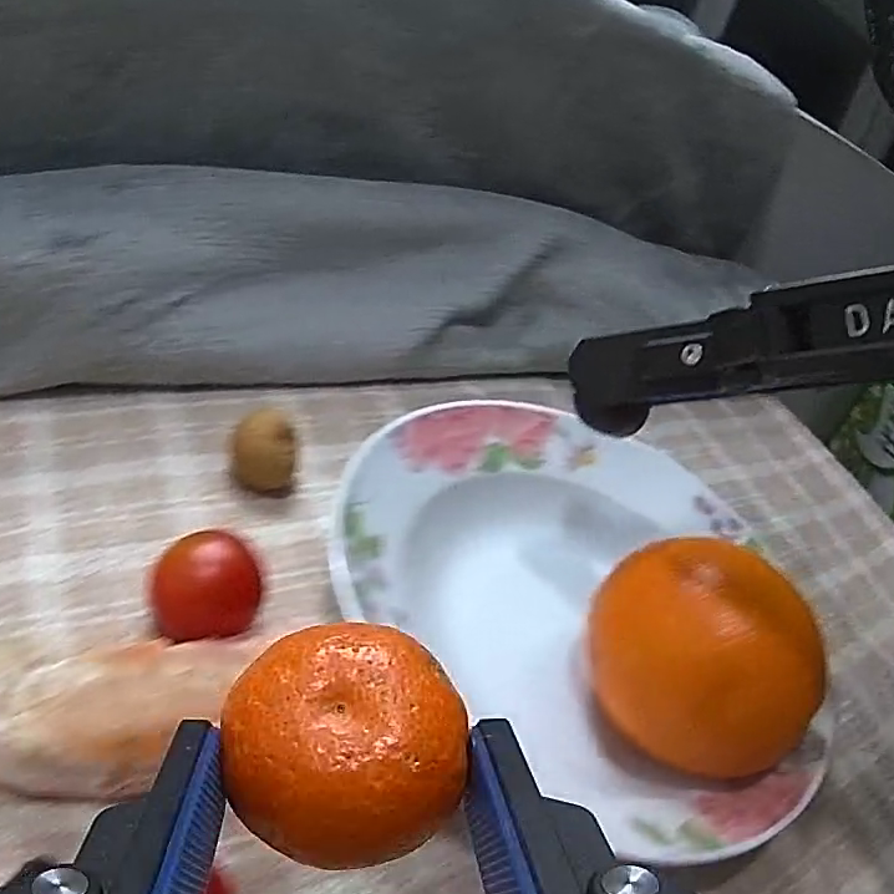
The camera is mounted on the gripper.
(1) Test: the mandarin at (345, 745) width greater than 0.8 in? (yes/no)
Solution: Yes
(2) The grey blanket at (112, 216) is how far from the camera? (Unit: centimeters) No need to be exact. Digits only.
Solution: 25
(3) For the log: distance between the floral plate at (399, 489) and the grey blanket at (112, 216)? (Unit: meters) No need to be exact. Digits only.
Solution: 0.14
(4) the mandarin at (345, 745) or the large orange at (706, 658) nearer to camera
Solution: mandarin
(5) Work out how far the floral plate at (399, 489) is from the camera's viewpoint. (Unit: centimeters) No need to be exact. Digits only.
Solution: 24
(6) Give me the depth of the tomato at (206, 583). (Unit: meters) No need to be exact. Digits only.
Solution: 0.20
